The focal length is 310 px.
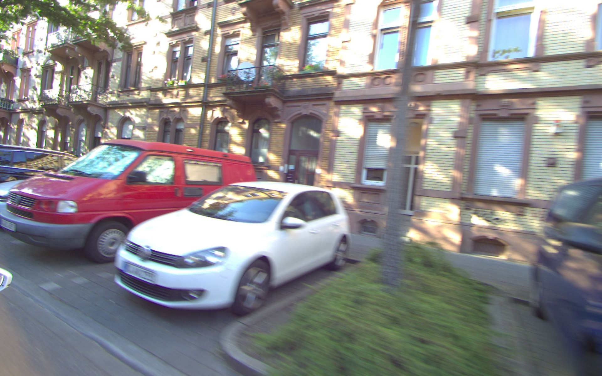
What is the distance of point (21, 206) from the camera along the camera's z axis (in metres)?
4.39

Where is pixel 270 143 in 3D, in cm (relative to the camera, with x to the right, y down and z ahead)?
(-127, -202, 1235)

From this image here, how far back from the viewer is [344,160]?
1058 cm

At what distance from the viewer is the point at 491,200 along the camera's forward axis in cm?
849

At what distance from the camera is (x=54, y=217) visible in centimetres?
422

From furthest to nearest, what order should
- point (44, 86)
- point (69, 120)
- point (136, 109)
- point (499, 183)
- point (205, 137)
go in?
point (44, 86)
point (69, 120)
point (136, 109)
point (205, 137)
point (499, 183)

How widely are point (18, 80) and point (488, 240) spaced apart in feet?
112

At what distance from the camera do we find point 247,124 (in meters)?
13.0

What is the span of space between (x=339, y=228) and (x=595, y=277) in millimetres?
3552

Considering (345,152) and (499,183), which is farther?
(345,152)

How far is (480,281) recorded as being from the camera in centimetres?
566

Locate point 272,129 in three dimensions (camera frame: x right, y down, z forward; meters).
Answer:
(-1.19, -2.59, 12.35)

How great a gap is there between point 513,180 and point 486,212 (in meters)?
1.09

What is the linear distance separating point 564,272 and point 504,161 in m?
6.53

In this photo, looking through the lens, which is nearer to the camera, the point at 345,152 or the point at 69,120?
the point at 345,152

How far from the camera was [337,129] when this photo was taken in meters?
10.8

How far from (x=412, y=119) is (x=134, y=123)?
17412mm

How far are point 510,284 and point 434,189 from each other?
3.88 m

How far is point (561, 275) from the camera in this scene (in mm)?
3171

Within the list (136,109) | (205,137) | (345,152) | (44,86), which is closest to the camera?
(345,152)

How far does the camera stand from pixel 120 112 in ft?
57.5

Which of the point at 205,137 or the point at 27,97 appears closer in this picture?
the point at 205,137

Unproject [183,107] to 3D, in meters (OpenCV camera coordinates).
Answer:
(-5.71, -4.10, 14.83)
